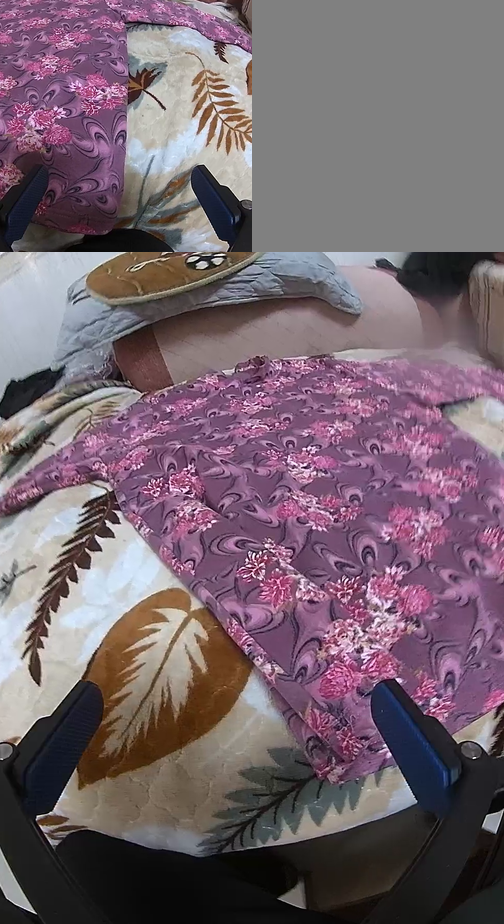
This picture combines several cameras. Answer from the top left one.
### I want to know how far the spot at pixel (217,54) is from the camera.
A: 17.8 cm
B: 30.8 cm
B

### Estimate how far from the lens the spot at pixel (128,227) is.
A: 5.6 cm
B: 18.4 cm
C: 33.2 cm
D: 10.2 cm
B

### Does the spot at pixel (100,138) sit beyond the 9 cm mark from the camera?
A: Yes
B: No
A

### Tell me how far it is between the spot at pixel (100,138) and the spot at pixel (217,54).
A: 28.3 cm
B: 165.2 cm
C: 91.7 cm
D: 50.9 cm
A

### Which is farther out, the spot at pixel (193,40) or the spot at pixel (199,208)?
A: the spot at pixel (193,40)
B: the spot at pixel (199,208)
A

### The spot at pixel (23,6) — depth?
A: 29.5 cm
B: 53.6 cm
A

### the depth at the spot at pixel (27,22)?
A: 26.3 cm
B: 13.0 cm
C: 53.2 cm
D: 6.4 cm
A

